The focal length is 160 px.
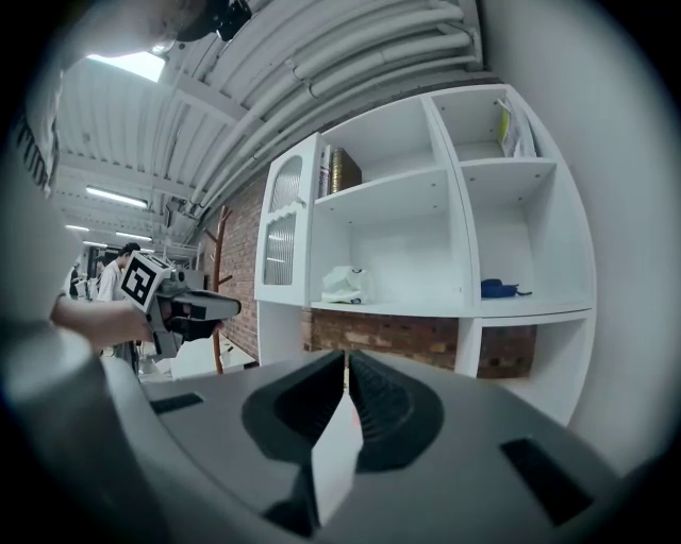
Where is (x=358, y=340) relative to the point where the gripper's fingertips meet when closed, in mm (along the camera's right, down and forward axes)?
(66, 263, 586)

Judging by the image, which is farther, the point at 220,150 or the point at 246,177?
the point at 246,177

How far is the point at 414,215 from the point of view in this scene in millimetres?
537

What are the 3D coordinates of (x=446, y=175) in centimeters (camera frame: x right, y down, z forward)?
(24.0, -22.6, 31.0)

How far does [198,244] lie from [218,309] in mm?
3366

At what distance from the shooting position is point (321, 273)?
506mm

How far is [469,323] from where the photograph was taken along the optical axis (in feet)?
0.930

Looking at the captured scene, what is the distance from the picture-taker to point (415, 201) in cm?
44.5

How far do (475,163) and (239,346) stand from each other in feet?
6.121

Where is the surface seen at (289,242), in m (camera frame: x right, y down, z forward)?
(-0.180, -0.093, 0.507)

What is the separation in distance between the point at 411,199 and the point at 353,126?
35.5 centimetres

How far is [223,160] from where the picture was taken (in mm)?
1526

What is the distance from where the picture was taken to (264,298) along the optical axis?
1.813 feet

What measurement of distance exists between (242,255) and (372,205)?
1.362 m

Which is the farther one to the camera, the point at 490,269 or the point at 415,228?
the point at 415,228

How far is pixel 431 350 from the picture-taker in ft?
1.745

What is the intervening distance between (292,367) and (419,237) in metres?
0.571

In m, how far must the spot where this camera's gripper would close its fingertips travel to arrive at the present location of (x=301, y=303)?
0.358

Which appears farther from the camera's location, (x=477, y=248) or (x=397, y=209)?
(x=397, y=209)

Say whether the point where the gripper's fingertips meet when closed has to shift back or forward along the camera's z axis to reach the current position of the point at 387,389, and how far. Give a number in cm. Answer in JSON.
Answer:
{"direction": "back", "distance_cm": 4.1}

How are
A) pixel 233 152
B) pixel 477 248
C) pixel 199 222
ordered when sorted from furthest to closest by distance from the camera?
pixel 199 222 → pixel 233 152 → pixel 477 248

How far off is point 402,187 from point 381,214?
0.539 ft

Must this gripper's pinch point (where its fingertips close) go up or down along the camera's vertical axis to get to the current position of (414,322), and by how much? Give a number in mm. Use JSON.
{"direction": "down", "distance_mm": 147}

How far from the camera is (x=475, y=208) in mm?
426

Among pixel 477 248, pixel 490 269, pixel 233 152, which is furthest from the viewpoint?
pixel 233 152

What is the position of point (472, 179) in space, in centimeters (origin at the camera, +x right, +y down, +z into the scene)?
(31.1, -22.4, 29.7)

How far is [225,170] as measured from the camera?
131.3cm
